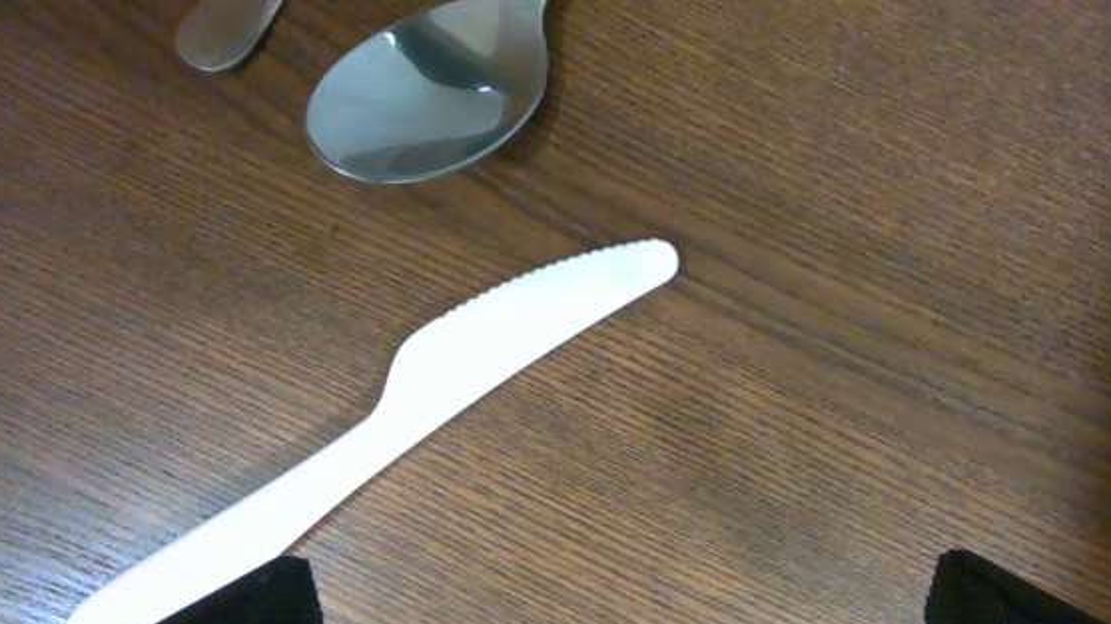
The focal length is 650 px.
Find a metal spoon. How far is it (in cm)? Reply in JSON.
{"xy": [423, 98], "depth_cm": 16.1}
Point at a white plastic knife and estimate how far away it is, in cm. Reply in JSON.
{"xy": [495, 335], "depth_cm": 16.0}
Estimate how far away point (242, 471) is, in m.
0.161
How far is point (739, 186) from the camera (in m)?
0.163
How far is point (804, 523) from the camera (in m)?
0.159
